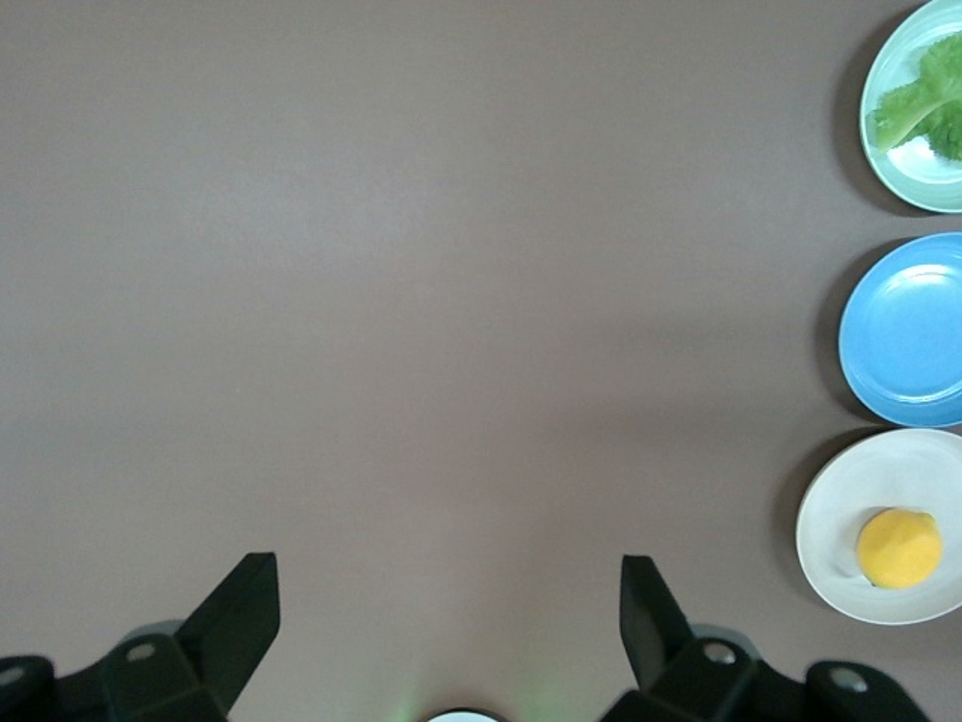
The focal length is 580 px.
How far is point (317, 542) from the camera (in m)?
0.67
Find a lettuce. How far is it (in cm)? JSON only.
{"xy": [932, 106], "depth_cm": 54.7}
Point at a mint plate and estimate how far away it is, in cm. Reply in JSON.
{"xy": [899, 173], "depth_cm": 56.6}
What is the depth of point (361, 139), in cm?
58.5
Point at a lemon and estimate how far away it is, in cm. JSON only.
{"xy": [899, 546], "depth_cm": 58.9}
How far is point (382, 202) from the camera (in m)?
0.59
